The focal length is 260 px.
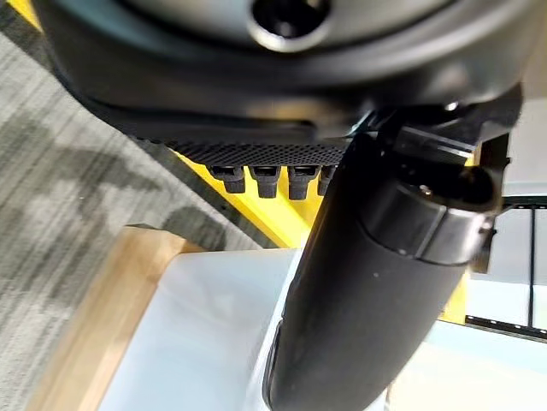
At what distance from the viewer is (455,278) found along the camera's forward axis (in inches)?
2.35

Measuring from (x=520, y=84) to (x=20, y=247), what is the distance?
64.0cm

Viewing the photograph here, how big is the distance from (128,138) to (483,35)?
0.65 meters

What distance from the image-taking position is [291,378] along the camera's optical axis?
0.08 m

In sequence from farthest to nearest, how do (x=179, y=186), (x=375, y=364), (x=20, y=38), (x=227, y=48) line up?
1. (x=179, y=186)
2. (x=20, y=38)
3. (x=375, y=364)
4. (x=227, y=48)

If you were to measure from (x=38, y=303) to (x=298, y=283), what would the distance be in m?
0.60

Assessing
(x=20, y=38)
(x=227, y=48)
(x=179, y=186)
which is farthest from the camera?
(x=179, y=186)

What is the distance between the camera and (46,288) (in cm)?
46.2

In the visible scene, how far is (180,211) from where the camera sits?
0.65 meters

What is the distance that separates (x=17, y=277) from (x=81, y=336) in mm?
148

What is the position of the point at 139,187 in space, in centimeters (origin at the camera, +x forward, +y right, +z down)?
(57.7, -33.1, -6.5)

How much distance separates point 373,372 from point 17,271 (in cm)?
60.8

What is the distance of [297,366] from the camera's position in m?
0.08

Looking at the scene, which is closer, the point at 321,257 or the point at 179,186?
the point at 321,257

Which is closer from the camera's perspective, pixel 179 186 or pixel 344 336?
pixel 344 336

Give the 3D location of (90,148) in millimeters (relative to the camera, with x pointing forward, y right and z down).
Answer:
(506, -390, -135)

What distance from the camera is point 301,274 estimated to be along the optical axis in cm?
7.3

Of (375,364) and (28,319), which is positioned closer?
(375,364)

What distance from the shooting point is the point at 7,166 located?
42.0 centimetres

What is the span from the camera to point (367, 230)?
55 mm

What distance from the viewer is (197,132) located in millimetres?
63

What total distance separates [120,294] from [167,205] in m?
0.24

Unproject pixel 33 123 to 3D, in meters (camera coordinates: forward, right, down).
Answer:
(0.443, -0.445, -0.164)
